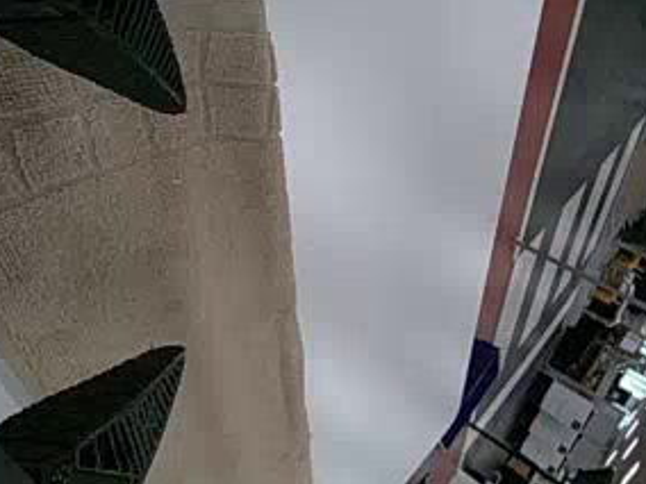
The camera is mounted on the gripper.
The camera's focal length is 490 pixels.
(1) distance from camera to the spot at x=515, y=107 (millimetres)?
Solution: 535 millimetres.
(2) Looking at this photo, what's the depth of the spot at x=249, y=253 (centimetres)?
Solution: 31.9 centimetres.
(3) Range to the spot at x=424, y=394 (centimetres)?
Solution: 77.3 centimetres.
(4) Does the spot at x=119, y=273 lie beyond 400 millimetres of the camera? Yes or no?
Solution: No.
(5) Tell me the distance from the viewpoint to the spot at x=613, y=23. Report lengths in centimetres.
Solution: 319.6 centimetres.
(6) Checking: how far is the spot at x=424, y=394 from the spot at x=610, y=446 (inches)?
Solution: 367.1 inches.
